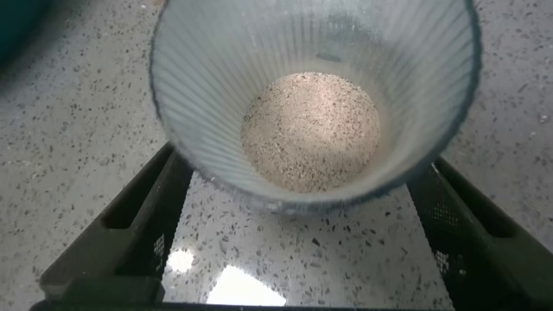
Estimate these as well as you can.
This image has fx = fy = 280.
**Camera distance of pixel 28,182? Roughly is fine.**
8 inches

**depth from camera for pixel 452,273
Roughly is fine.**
3 inches

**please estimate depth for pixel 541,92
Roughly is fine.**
6 inches

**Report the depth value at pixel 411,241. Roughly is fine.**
6 inches

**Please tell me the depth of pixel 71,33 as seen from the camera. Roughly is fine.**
8 inches

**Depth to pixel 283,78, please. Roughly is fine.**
7 inches

